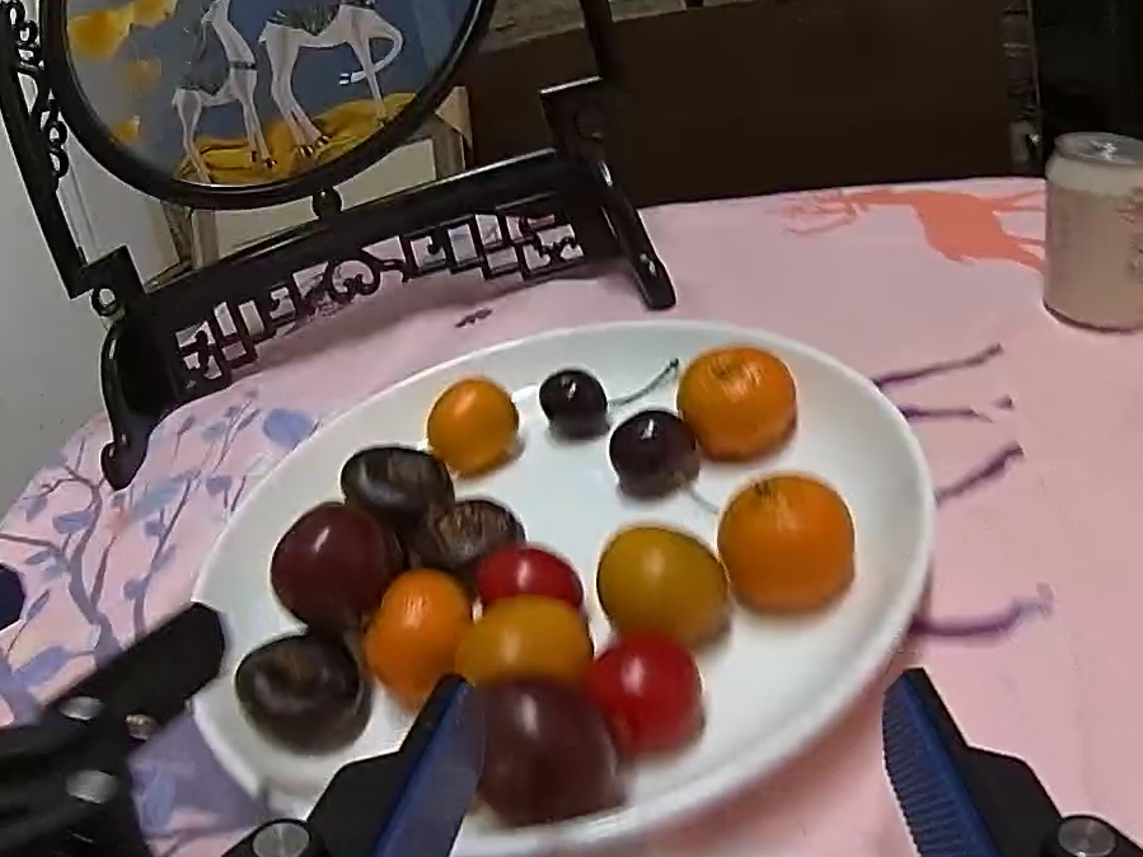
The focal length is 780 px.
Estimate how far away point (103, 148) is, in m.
0.36
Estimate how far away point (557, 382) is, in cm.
32.5
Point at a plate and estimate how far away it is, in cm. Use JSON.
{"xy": [780, 680], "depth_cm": 21.3}
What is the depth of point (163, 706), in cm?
12.2
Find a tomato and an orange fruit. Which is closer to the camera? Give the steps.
Tomato: at (646, 680), depth ≈ 18.9 cm
Orange fruit: at (787, 532), depth ≈ 21.7 cm
Compare the depths: 18.9 < 21.7
Closer: tomato
